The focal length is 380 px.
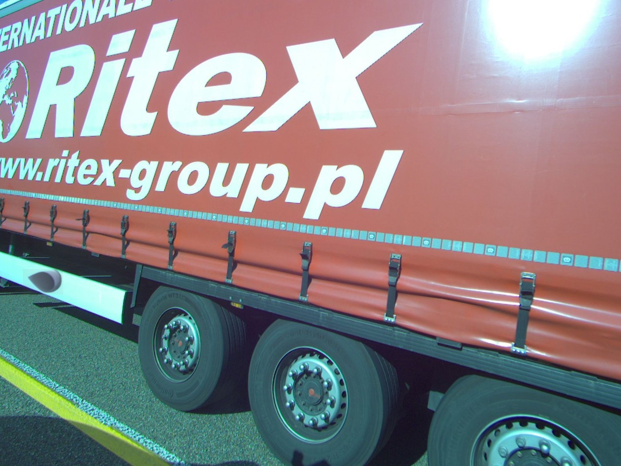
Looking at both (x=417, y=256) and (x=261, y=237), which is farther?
(x=261, y=237)

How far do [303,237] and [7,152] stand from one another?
444cm

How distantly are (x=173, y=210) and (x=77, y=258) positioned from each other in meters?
2.32

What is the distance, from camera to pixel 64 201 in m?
4.07

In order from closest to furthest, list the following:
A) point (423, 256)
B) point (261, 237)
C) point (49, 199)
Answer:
point (423, 256), point (261, 237), point (49, 199)

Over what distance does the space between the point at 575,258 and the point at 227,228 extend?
2.41 m

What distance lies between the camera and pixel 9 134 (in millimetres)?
4900

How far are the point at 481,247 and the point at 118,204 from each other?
10.2 feet

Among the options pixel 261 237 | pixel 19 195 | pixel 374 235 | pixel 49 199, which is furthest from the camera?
pixel 19 195

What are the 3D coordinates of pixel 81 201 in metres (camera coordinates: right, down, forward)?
(-2.27, -0.30, 3.88)

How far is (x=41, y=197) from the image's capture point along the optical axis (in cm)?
443

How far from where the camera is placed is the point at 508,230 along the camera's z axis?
225cm

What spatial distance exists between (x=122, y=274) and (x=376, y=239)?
3242 mm

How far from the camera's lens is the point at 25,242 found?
5.49 metres

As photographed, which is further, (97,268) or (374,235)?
(97,268)

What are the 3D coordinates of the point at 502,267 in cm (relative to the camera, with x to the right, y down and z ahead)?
(111, 19, 219)

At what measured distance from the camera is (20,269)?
15.2 feet

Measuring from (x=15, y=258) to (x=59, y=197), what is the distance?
2.95 meters

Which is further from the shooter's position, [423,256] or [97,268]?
[97,268]

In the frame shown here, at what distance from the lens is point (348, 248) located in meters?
2.73

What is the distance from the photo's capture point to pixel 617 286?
1.96 meters

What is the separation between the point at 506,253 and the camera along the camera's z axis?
2261 millimetres

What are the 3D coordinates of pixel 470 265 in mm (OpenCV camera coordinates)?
(985, 191, 2317)
